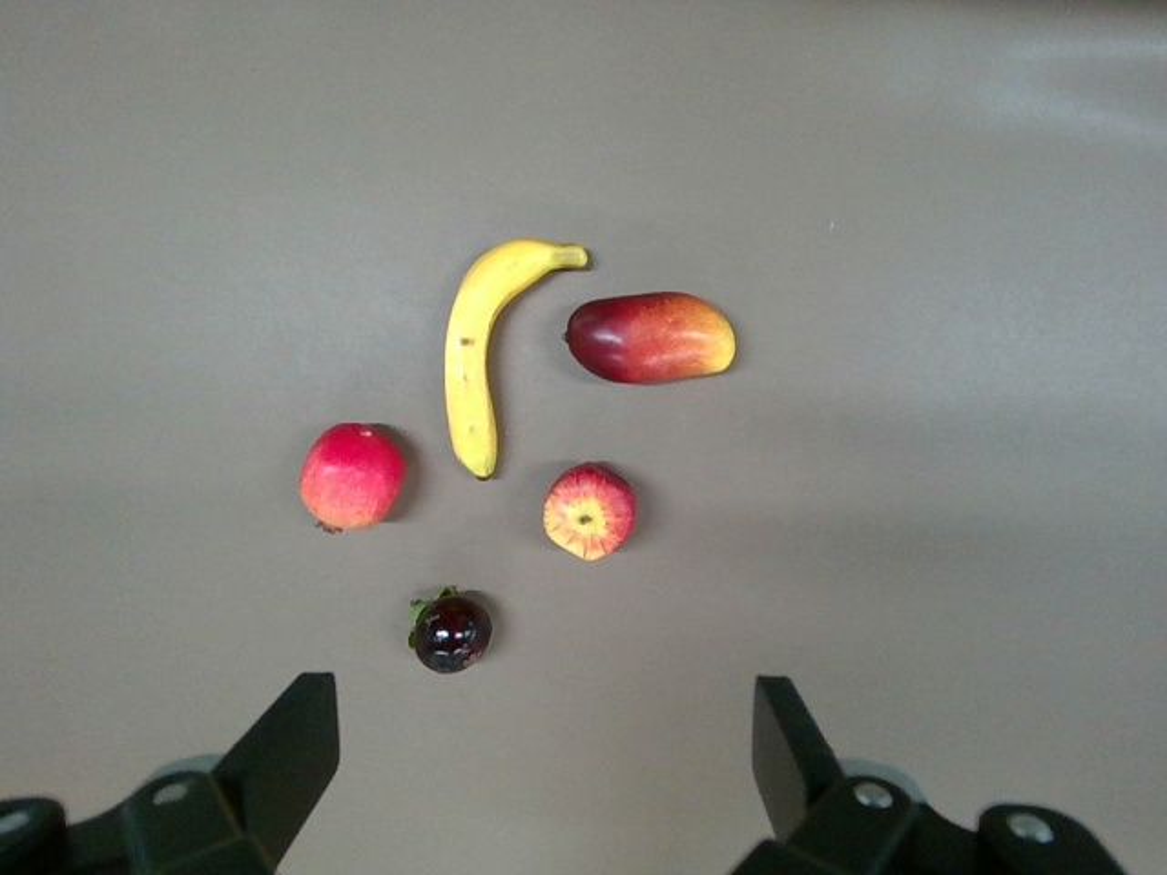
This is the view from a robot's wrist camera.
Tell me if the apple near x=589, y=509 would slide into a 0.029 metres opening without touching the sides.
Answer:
no
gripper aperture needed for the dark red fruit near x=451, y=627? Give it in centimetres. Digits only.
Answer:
6.0
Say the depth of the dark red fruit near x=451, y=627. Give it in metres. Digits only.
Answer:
0.540
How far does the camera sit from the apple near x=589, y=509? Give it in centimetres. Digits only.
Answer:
50.6
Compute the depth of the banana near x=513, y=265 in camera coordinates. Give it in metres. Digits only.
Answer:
0.520
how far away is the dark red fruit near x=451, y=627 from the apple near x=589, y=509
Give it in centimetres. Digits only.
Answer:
14.6
